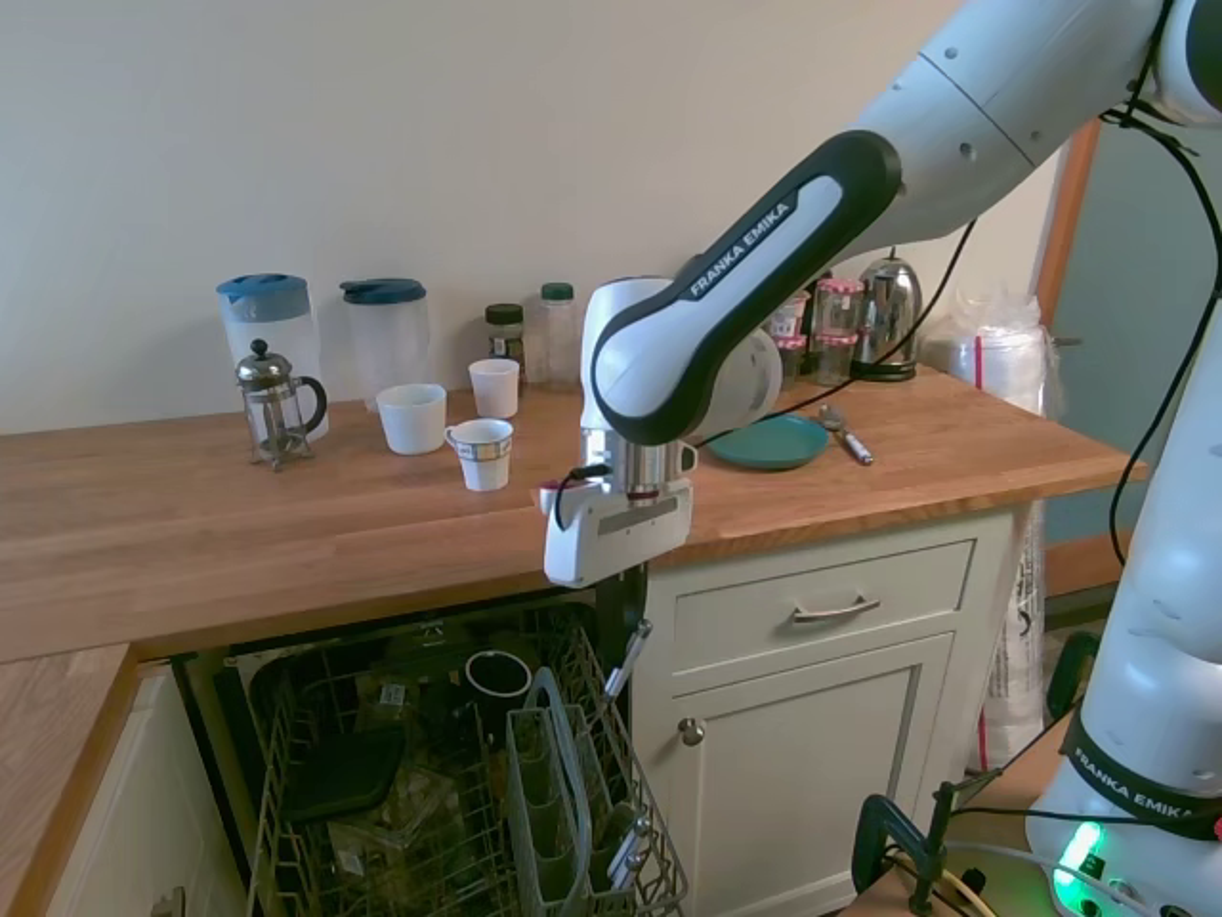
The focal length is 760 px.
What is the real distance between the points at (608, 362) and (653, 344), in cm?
3.8
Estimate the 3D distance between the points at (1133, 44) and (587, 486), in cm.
46.2
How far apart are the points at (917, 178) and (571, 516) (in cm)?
34.6
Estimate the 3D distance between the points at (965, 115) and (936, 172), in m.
0.035
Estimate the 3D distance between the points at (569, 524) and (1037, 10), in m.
0.453
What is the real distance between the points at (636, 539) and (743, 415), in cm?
16.3
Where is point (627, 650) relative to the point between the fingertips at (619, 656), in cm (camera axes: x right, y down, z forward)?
0.7, -0.5, 0.1
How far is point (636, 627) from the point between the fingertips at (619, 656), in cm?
3.2
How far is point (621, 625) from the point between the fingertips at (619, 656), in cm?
4.2
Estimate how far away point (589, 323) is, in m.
0.661
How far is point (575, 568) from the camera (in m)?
0.618
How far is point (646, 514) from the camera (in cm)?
70.8
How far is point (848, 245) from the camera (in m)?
0.481
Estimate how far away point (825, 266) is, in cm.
48.9
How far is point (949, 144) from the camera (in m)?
0.463
